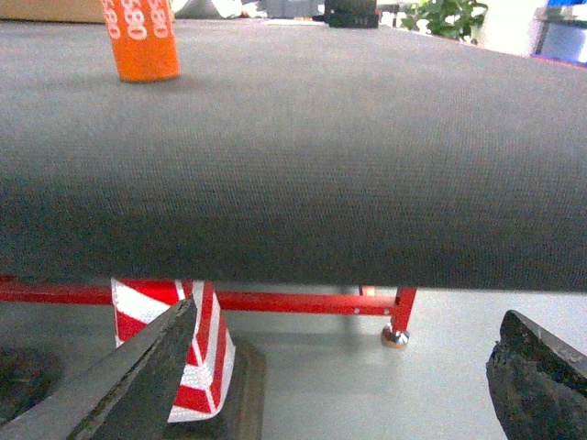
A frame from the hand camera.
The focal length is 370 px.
pixel (476, 204) depth estimate: 17.3 cm.
pixel (16, 239)-pixel (507, 339) closer to camera: Pixel (507, 339).
pixel (529, 263) z-depth: 17.0 cm.
depth to pixel (191, 203): 16.7 cm.
pixel (236, 113) camera depth: 21.4 cm.
depth to pixel (309, 84): 28.6 cm.
distance between pixel (476, 204) and pixel (507, 339): 9.2 cm.
distance between pixel (236, 113) and pixel (191, 203): 7.4 cm.
